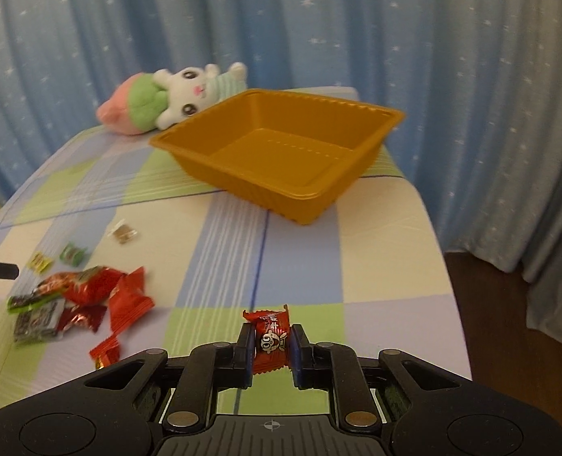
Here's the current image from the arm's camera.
**Question:** What's the distance to the spot at (383, 364) from the camera position?
**Answer:** ~8.1 cm

**Question:** Guess how far the spot at (427, 307) is from the lens.
**Answer:** ~22.4 cm

**Question:** The spot at (339, 165) is how far from the spot at (372, 9)?
**Answer:** ~64.1 cm

**Question:** What's the distance from my viewpoint to the spot at (353, 141)?
**Answer:** ~40.1 cm

**Question:** What's the front-to-back distance from the spot at (293, 250) to the spot at (106, 91), relative to the camera?
**Answer:** ~45.0 cm

**Question:** Is the spot at (339, 165) more remote from the camera than the spot at (372, 9)? (Y/N)
**Answer:** N

